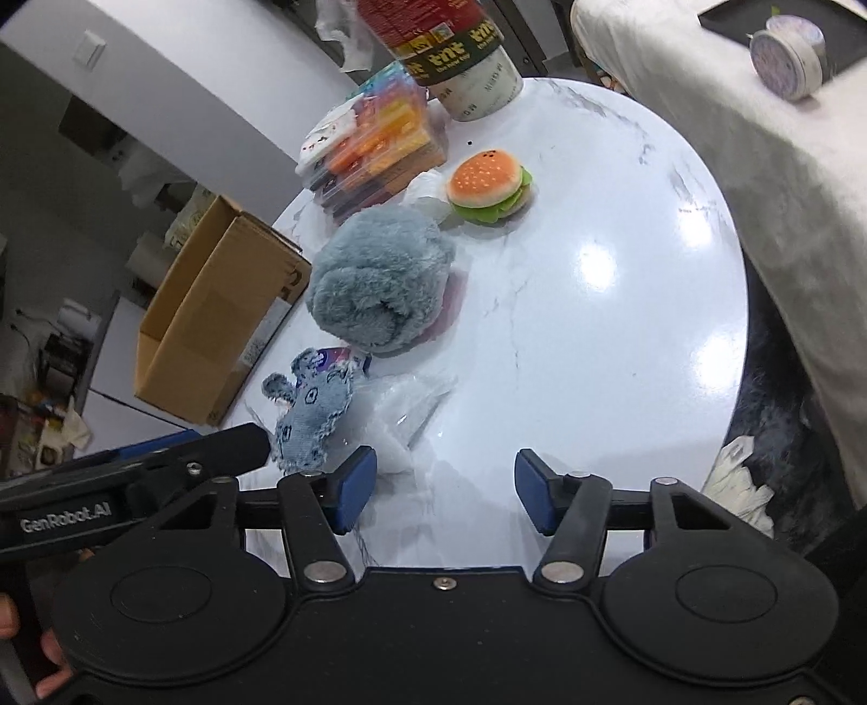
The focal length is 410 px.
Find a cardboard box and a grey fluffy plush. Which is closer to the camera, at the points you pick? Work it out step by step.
Cardboard box: pixel (236, 277), depth ~ 31.3 cm
Grey fluffy plush: pixel (377, 282), depth ~ 20.7 cm
Compare the depths: 20.7 < 31.3
Closer: grey fluffy plush
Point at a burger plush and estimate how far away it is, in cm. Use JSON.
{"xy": [489, 187], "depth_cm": 23.7}
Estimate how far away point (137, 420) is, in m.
1.340
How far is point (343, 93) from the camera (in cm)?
135.0
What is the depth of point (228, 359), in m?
0.338
